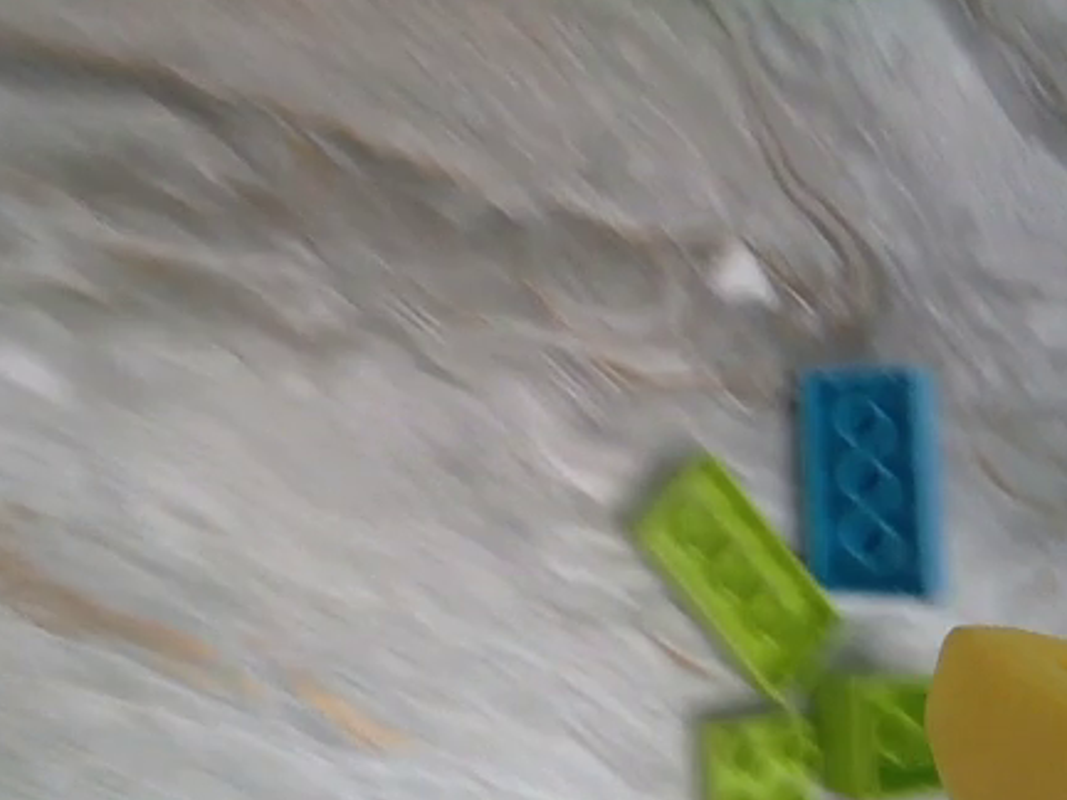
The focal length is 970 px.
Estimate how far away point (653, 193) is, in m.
0.285
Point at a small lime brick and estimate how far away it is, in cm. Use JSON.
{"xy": [873, 739], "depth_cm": 26.2}
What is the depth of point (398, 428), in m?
0.247
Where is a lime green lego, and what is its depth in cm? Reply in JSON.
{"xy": [707, 539], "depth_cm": 26.5}
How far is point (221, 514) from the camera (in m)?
0.229
